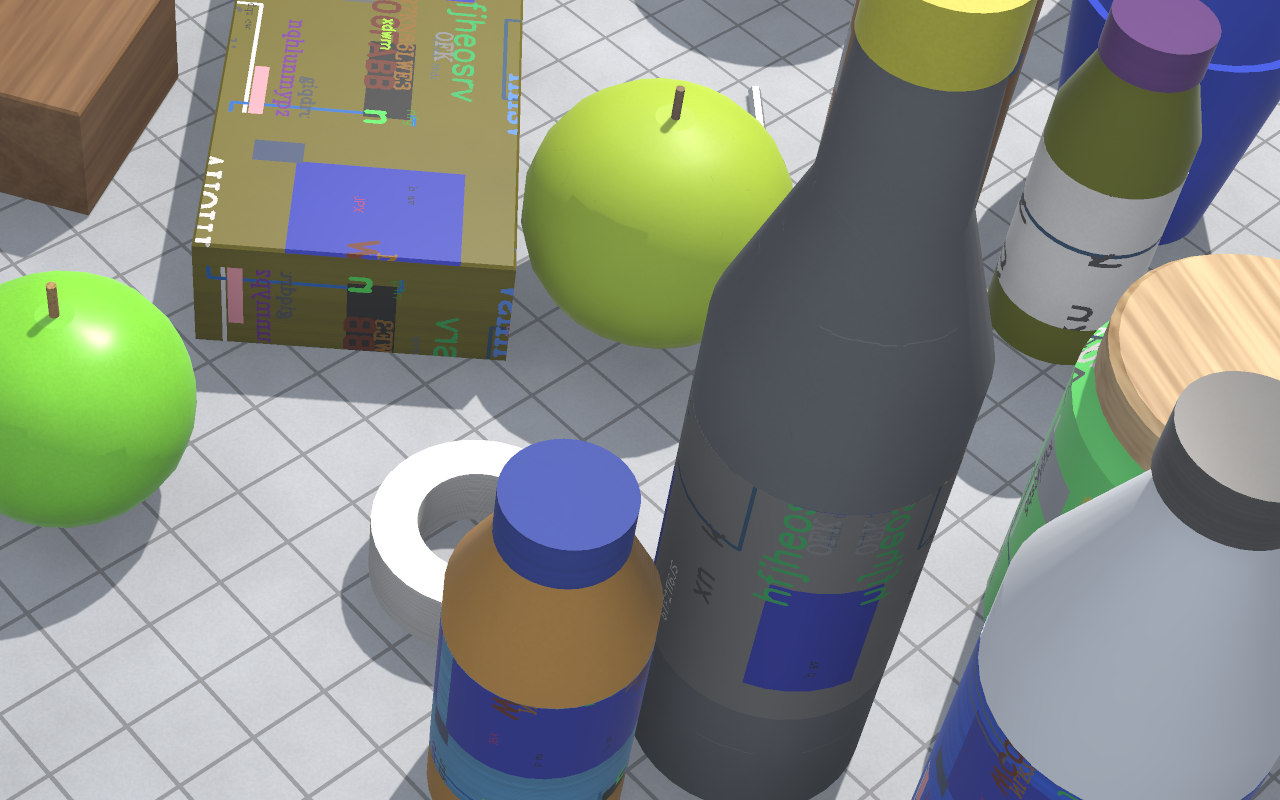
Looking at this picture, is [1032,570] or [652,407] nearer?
[1032,570]

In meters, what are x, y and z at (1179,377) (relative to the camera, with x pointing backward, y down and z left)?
(-0.472, -0.005, -0.122)

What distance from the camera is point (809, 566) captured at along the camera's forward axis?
17.32 inches

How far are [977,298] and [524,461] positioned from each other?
100mm

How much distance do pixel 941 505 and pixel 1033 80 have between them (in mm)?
316

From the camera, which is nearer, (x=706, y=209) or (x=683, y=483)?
(x=683, y=483)

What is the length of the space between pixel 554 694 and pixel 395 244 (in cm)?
17.4

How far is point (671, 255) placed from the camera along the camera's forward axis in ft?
1.847

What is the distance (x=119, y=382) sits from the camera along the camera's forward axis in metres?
0.507

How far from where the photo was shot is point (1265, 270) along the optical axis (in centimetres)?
50.1

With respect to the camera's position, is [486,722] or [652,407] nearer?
[486,722]

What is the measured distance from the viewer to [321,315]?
586mm

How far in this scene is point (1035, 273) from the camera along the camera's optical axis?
2.004 feet

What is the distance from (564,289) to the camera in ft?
1.904

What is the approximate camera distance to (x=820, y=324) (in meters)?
0.401

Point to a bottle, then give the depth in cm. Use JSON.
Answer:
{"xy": [545, 634], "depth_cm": 43.6}

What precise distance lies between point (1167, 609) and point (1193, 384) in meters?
0.040

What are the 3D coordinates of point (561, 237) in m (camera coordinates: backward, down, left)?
(-0.572, -0.045, 0.022)
